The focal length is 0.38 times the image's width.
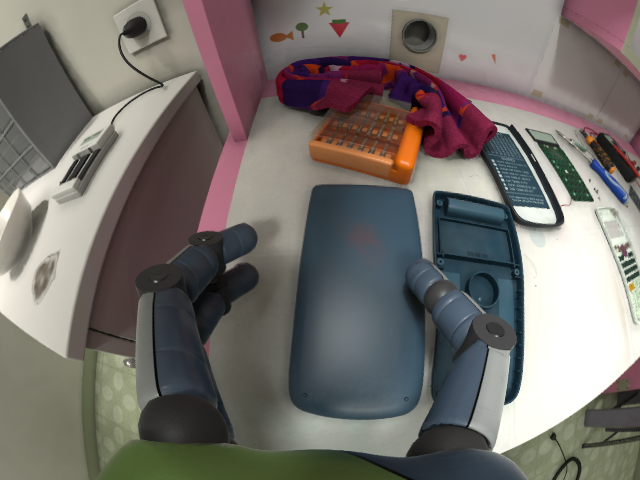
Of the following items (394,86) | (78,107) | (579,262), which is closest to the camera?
(579,262)

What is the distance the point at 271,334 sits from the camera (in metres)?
0.146

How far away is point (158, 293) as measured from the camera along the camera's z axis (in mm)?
61

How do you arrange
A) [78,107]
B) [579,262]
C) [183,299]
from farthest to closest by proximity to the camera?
1. [78,107]
2. [579,262]
3. [183,299]

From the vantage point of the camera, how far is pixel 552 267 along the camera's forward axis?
14.5 centimetres

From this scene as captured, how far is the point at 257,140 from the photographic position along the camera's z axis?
239 mm

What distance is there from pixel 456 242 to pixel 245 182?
183 mm

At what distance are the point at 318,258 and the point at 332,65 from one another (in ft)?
0.852

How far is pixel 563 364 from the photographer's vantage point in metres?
0.106

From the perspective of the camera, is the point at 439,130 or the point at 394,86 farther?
the point at 394,86

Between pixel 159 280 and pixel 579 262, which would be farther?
pixel 579 262

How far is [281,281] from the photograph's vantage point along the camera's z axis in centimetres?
16.3

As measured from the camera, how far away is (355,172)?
205mm

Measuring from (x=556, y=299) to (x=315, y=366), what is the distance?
20.0 cm

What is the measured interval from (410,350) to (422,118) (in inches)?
7.25

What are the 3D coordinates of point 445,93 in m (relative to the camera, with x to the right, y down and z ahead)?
(0.146, -0.171, 0.225)

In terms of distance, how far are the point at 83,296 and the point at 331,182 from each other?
23.6 centimetres

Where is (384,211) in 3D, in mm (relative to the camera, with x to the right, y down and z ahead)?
(46, -20, 170)

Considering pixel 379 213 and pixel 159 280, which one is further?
pixel 379 213

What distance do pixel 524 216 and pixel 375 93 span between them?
20.0cm

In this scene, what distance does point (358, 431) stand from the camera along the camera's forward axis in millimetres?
113

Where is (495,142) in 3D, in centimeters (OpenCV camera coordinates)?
(20.3, -11.3, 21.8)

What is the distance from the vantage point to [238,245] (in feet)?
0.355
